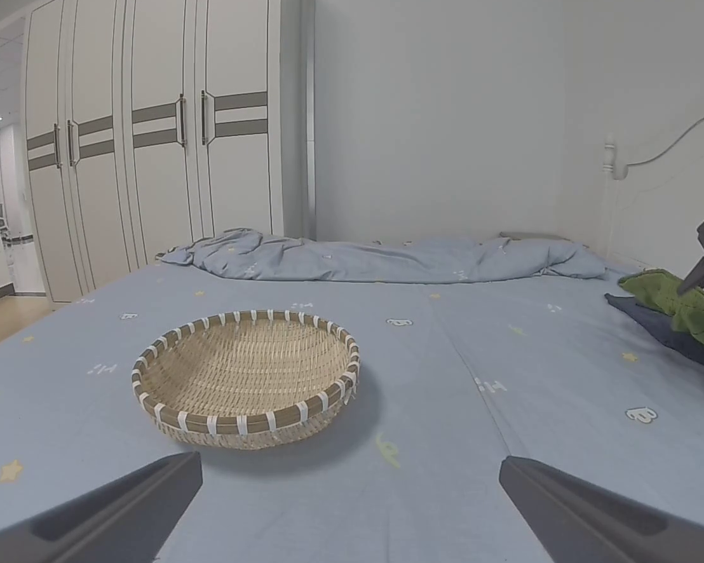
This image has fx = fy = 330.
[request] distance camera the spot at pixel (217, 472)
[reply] roughly 29.0 cm
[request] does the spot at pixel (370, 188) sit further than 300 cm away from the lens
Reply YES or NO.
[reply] NO
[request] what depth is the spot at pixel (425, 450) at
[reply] roughly 32.9 cm
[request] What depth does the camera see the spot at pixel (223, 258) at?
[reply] roughly 100.1 cm
